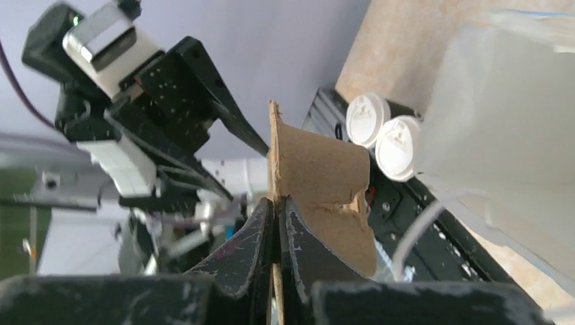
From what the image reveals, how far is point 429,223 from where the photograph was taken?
58.5cm

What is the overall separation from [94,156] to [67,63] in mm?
171

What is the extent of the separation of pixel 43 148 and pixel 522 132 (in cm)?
88.1

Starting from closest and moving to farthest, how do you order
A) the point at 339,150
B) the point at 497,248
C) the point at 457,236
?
the point at 339,150, the point at 497,248, the point at 457,236

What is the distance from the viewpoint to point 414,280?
593 mm

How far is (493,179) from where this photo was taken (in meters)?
0.30

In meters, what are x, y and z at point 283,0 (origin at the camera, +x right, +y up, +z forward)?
(-0.010, 0.349, 0.774)

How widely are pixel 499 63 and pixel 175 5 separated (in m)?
0.64

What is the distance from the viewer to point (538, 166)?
0.32 metres

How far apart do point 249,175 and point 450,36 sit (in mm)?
401

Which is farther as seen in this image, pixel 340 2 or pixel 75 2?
pixel 340 2

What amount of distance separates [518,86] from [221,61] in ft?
2.15

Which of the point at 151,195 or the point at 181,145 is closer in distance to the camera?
the point at 181,145

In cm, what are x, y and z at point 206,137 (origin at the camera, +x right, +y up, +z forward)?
(-8.2, 2.5, 36.7)

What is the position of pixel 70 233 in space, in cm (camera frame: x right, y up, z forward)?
(-135.1, -43.9, 228.2)

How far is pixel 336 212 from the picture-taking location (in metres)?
0.18

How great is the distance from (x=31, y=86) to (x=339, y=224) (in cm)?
80.1

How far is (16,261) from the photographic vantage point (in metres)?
2.42

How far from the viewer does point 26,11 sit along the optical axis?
0.65 meters

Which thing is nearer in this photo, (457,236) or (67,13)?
(67,13)

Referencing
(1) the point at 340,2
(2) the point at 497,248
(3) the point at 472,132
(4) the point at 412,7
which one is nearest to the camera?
(3) the point at 472,132

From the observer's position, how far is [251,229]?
10.3cm

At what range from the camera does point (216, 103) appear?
0.33m
